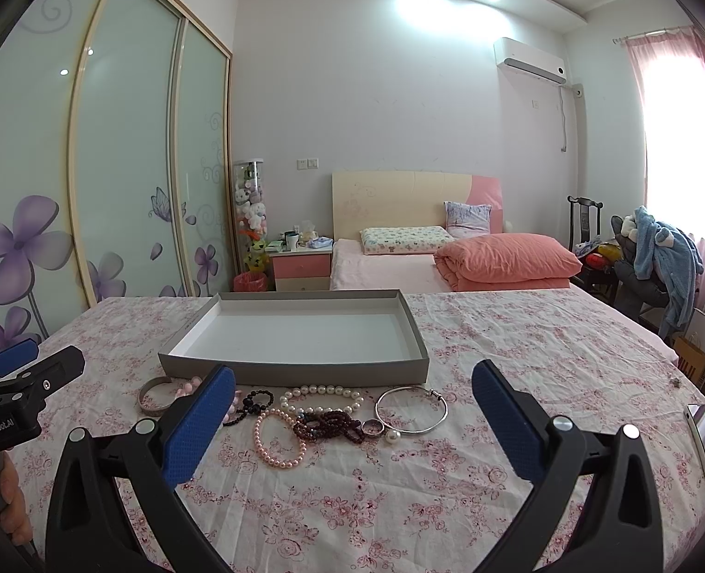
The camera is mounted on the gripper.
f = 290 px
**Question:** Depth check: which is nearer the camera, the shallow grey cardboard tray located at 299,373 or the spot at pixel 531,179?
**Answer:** shallow grey cardboard tray located at 299,373

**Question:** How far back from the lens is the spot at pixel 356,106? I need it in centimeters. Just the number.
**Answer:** 204.9

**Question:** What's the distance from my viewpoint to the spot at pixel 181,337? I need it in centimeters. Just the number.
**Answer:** 35.5

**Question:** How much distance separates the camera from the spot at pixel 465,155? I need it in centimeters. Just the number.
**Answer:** 219.9

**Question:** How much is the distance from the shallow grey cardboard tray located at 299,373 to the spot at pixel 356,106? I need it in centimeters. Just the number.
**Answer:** 237.2

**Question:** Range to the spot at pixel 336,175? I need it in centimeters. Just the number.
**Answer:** 219.2

